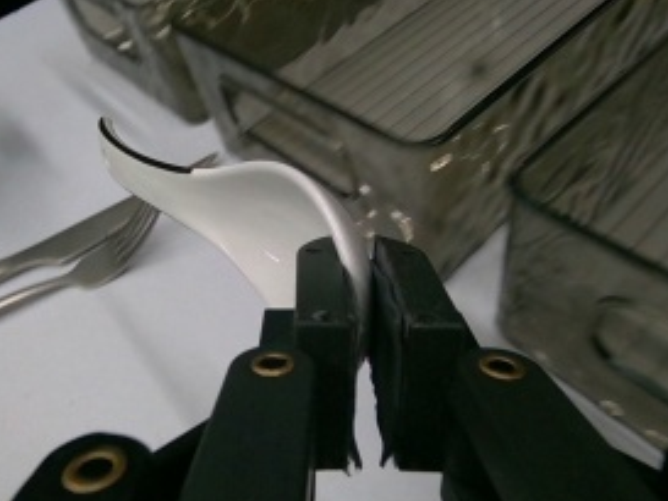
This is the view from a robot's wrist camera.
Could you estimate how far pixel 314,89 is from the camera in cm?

I'd estimate 31.0 cm.

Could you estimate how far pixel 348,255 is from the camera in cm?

I'd estimate 10.1 cm.

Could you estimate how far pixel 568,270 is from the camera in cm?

I'd estimate 14.4 cm.

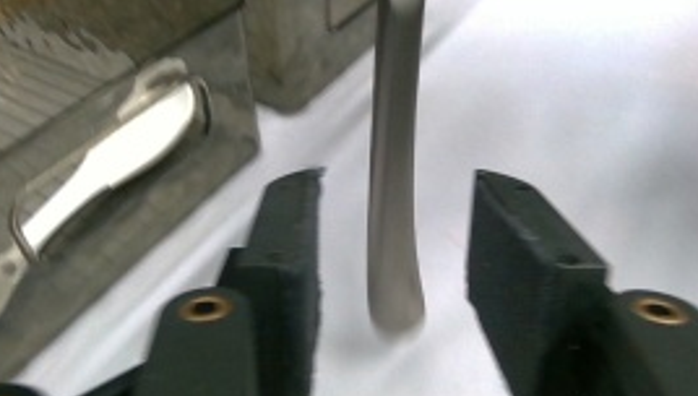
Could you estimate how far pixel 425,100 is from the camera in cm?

I'd estimate 30.1 cm.

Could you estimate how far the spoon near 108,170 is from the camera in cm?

I'd estimate 19.1 cm.

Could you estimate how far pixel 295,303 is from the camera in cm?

I'd estimate 7.7 cm.

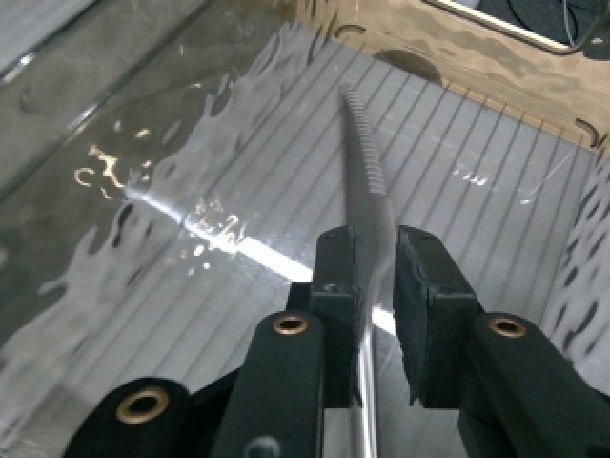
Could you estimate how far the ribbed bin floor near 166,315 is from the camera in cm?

I'd estimate 16.0 cm.

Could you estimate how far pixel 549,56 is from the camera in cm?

I'd estimate 17.9 cm.

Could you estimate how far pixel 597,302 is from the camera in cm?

I'd estimate 12.8 cm.

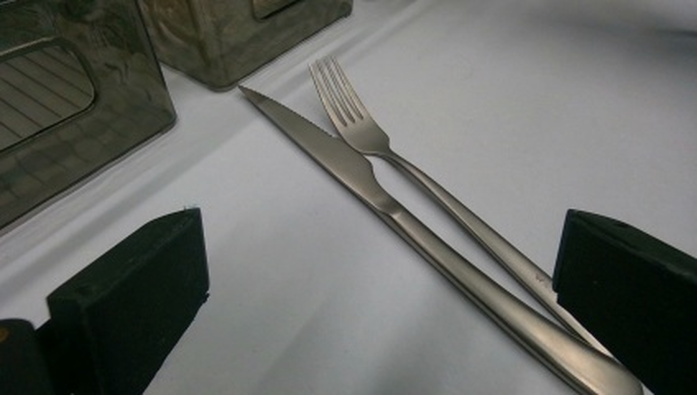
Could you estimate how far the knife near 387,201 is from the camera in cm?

I'd estimate 16.9 cm.

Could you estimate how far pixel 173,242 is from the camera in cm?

I'd estimate 7.3 cm.

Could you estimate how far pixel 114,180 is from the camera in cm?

I'd estimate 17.2 cm.

